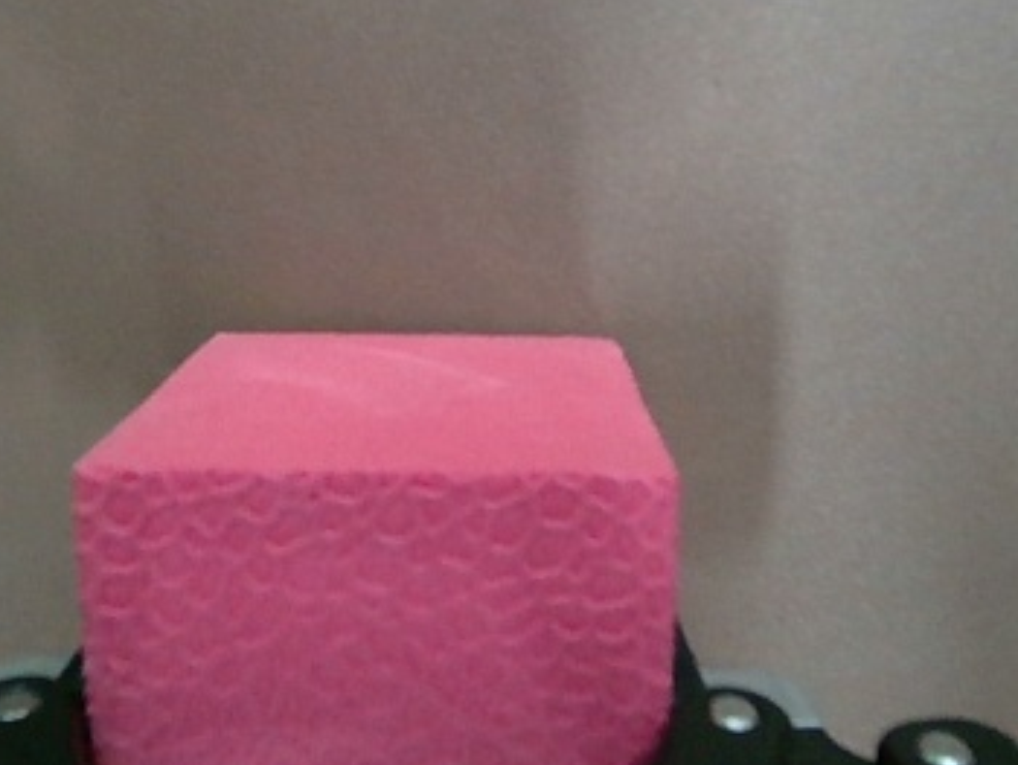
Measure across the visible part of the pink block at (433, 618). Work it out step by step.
True size ≈ 5.3 cm
Endpoints: (85, 618), (673, 618)
Apparent size = 673 - 85 = 588 px
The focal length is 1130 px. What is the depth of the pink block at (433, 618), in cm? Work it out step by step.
Distance = focal length · true size / apparent size = 1130 · 5.3 / 588 = 10.2 cm
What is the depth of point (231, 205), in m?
0.17
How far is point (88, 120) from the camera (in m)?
0.17
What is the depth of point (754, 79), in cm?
16.2
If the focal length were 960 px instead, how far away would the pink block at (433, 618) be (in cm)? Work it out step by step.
Distance = focal length · true size / apparent size = 960 · 5.3 / 588 = 8.7 cm
